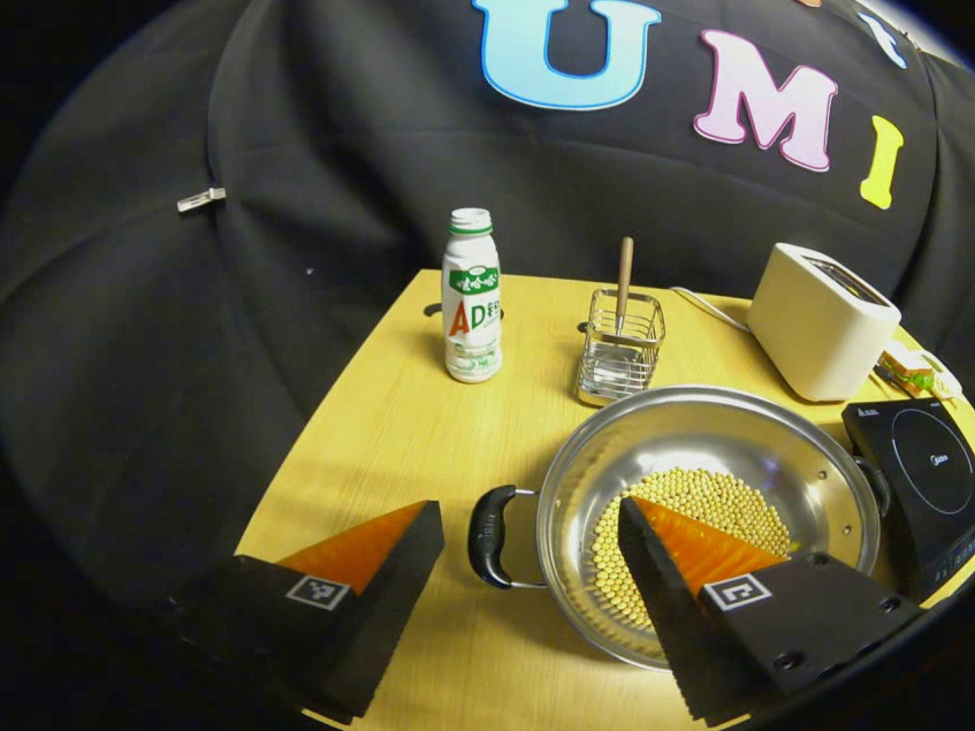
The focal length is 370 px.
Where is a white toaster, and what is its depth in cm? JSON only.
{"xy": [817, 319], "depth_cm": 37.5}
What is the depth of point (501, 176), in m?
0.60
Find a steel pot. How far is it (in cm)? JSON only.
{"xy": [715, 435], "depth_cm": 30.0}
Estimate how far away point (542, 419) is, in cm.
36.3
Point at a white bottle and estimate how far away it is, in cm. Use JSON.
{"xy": [471, 297], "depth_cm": 33.6}
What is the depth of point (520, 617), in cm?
18.2
